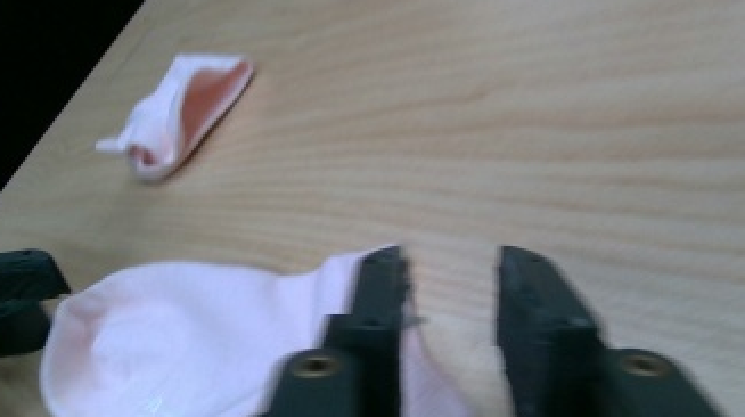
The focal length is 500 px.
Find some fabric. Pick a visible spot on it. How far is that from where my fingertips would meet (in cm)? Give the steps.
Where the fingertips would meet: pixel (450, 299), depth ≈ 11.2 cm
Fabric: pixel (176, 115), depth ≈ 25.8 cm
Forward = object depth - fingertip depth = 25.8 - 11.2 = 14.6 cm
Right of the fingertips ≈ -13.2 cm
Down from the fingertips ≈ -8.6 cm
Straight-line distance = √(forward² + right² + down²) = √(14.6² + (-13.2)² + (-8.6)²) = 21.5 cm
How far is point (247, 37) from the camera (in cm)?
32.0
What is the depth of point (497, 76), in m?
0.179
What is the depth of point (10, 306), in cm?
19.4
